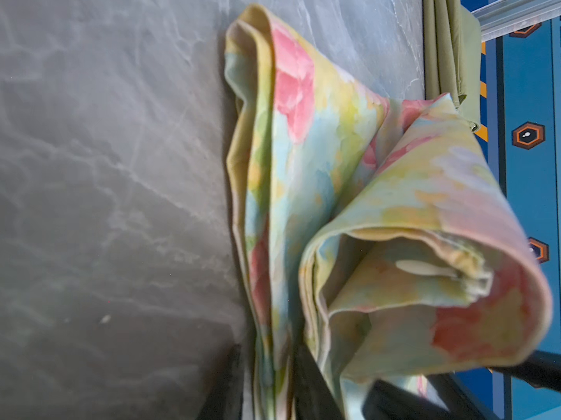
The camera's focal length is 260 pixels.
In this image, the depth of the surface at (200,59) is roughly 0.09 m.
The surface at (556,242) appears at a camera distance of 0.47 m.
In the comparison between the surface at (499,58) and the surface at (357,103), the closer to the camera is the surface at (357,103).
